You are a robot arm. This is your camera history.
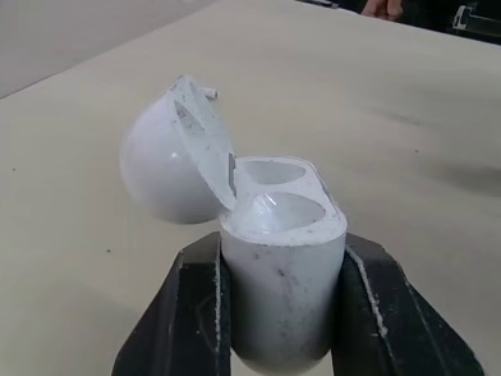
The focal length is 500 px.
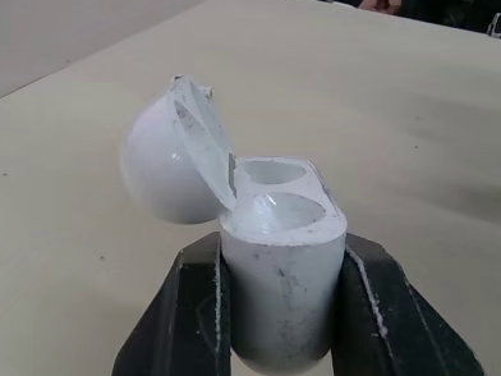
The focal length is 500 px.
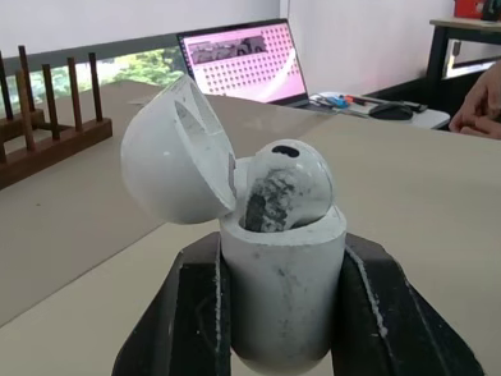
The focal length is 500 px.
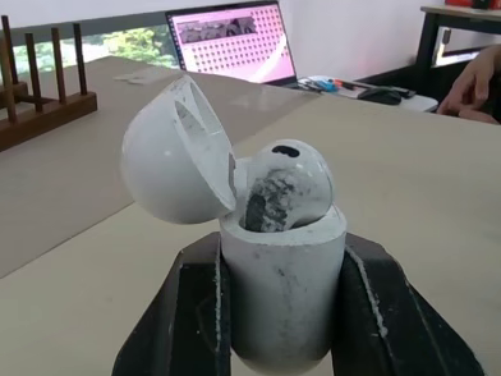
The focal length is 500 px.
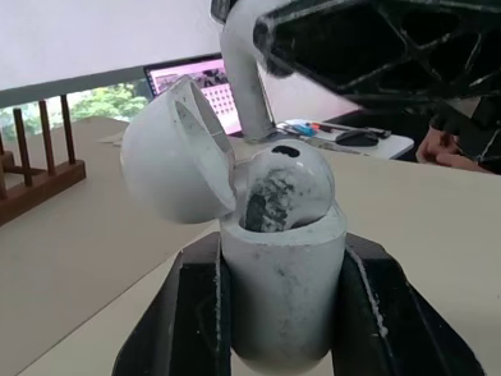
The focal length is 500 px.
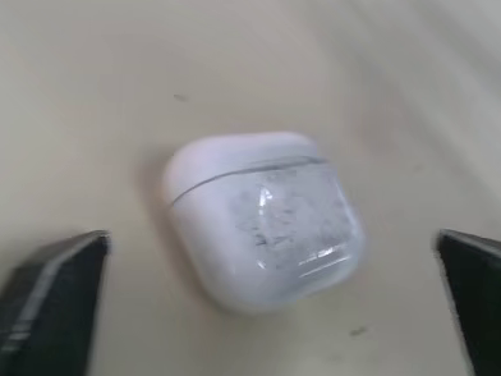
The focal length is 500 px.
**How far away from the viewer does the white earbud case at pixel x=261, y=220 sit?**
about 11.4 cm

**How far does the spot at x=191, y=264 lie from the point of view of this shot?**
about 11.5 cm

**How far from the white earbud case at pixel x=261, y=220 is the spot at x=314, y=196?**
about 1.9 cm

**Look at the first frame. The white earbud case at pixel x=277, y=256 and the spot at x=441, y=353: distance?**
about 2.5 cm

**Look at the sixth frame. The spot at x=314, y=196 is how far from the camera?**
about 12.6 cm

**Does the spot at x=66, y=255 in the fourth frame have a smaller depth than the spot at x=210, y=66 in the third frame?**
yes

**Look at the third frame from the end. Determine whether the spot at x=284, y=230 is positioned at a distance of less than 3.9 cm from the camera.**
no

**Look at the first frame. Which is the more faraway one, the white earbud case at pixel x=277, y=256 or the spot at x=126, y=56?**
the spot at x=126, y=56

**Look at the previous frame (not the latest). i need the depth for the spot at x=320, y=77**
about 8.9 cm

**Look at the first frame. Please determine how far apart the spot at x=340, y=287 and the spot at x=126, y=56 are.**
about 35.8 cm

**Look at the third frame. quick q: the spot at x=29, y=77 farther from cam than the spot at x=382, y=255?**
yes

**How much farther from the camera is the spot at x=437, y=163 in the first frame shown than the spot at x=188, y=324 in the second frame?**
24.4 cm

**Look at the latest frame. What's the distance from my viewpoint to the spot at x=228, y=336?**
about 11.0 cm

